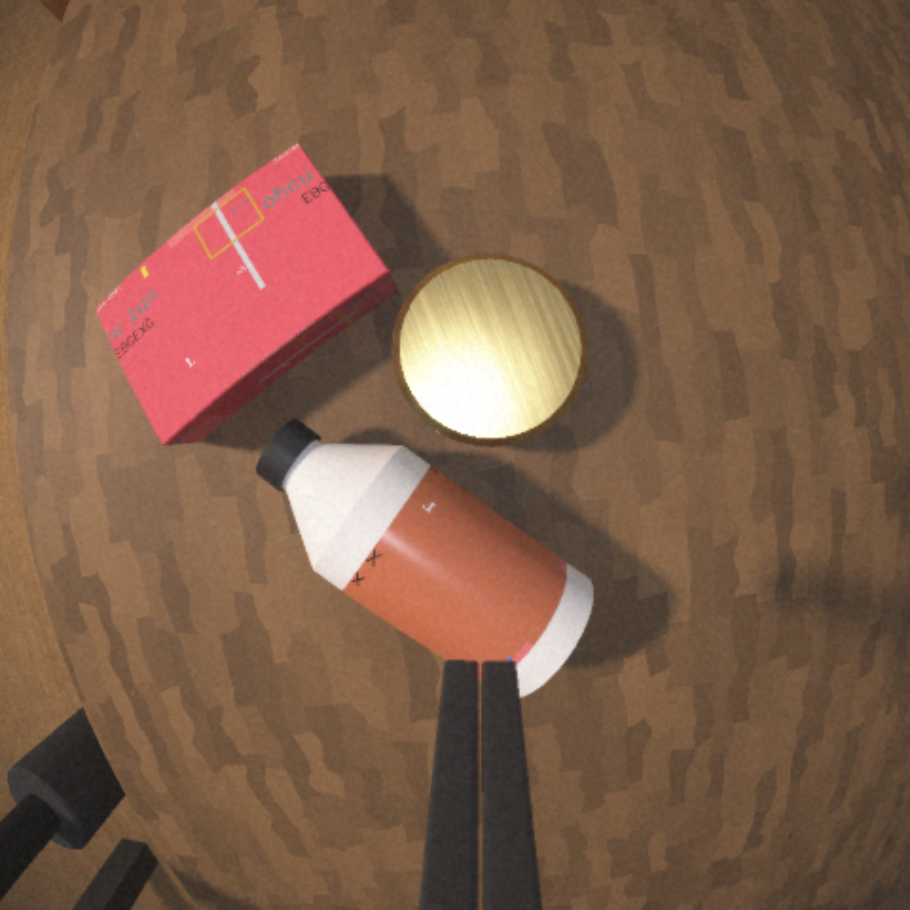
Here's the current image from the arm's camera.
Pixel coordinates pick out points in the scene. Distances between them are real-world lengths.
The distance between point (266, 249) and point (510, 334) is 0.115 m.
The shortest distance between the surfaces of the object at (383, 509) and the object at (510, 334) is 0.013 m.
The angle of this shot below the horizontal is 86°.
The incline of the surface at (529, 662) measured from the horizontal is 9°.
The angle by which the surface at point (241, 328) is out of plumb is 90°.
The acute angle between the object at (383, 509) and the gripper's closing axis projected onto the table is 36°.
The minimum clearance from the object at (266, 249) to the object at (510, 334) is 0.011 m.
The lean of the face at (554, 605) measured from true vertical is 54°.
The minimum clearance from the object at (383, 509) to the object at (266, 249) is 0.028 m.
